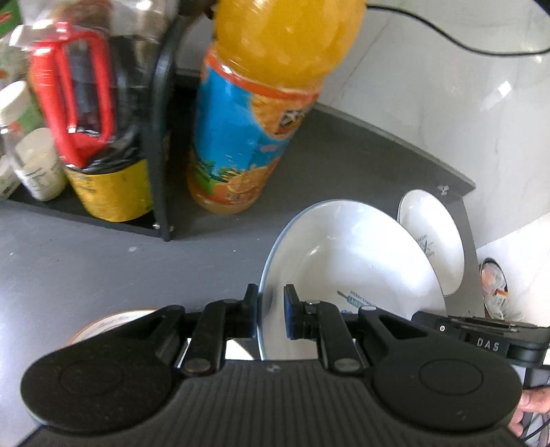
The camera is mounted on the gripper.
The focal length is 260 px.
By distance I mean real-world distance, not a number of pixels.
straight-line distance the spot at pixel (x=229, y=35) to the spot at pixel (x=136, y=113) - 7.3 centimeters.
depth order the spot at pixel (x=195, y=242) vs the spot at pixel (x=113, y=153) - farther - The spot at pixel (x=195, y=242).
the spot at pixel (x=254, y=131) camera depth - 15.7 centimeters.
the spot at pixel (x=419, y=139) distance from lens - 37.6 centimeters.
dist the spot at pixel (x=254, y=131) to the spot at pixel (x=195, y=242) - 14.1 centimeters.
